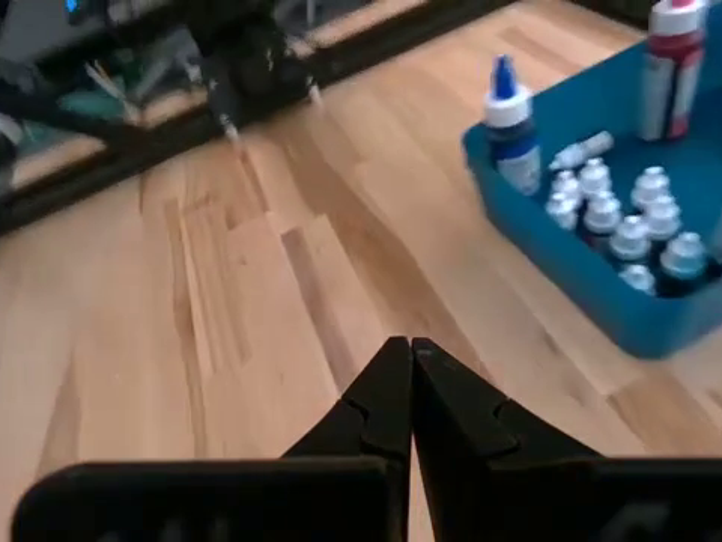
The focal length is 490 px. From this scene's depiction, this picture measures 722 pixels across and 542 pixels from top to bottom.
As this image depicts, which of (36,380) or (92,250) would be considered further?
(92,250)

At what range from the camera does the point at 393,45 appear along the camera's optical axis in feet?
1.97

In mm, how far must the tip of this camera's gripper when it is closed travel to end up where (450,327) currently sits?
216

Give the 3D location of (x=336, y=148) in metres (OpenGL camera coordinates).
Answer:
(-0.025, 0.125, -0.501)

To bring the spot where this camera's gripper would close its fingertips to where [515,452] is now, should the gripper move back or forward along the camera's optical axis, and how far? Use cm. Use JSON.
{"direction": "back", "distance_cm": 5.1}

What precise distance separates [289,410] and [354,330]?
6.9 centimetres

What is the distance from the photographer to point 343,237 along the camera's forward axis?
0.41m

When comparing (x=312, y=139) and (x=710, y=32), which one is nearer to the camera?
(x=710, y=32)

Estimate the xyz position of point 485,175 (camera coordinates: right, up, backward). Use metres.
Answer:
(0.082, 0.063, -0.322)

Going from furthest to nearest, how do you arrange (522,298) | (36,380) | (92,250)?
1. (92,250)
2. (36,380)
3. (522,298)

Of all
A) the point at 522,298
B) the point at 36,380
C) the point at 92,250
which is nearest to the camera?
the point at 522,298

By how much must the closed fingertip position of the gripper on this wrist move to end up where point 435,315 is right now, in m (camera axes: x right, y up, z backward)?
(0.038, -0.011, -0.219)

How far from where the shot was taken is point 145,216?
0.52 metres

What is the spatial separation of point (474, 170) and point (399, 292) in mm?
100

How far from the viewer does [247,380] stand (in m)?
0.34

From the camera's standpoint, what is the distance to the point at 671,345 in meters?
0.25

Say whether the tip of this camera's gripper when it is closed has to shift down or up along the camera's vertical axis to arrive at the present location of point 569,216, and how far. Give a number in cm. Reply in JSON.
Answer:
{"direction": "up", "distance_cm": 5.3}

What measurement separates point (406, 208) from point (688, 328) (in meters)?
0.22

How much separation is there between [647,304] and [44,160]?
72.5 centimetres

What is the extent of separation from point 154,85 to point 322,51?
288 mm

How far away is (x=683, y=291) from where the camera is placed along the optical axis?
0.27m

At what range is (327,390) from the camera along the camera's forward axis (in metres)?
0.31

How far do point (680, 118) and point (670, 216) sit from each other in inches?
4.89

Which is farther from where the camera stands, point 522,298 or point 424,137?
point 424,137

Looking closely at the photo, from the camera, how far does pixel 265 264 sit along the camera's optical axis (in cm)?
41.3

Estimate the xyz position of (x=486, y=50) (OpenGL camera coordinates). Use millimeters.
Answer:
(142, 249, -549)

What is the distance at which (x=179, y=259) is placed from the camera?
452mm
